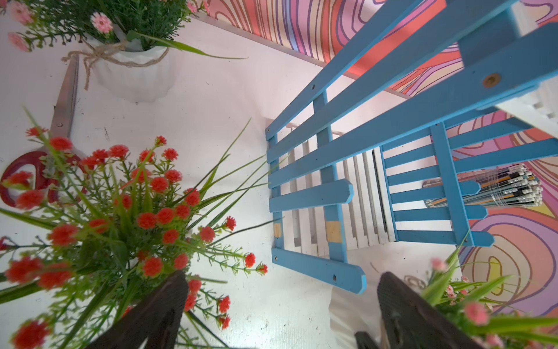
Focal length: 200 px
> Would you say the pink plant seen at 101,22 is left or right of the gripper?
left
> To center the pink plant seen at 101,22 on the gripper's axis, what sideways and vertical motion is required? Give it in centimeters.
left: 12.4 centimeters; up: 11.4 centimeters
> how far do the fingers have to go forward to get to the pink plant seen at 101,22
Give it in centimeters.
10.3 centimeters
